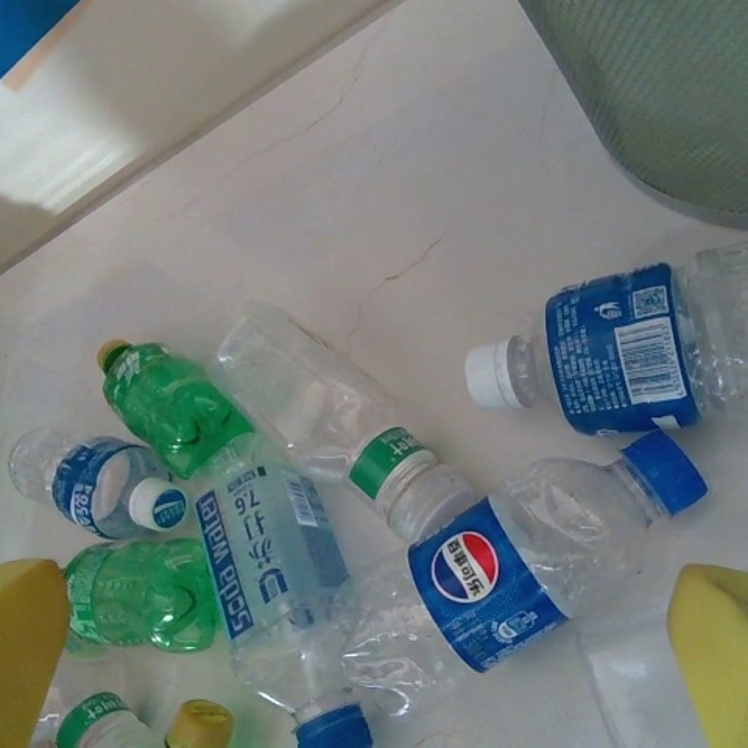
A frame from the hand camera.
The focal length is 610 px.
Of the green bottle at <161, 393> and the blue cap at <655, 458>, the object located farther from the end-effector's fingertips is the green bottle.
Taking the blue label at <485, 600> as reference, the green bottle appears on the left side in the photo.
Along the image's vertical axis, the green bottle is displaced from the blue label in this direction: up.
versus the green bottle, the blue label in camera depth: closer
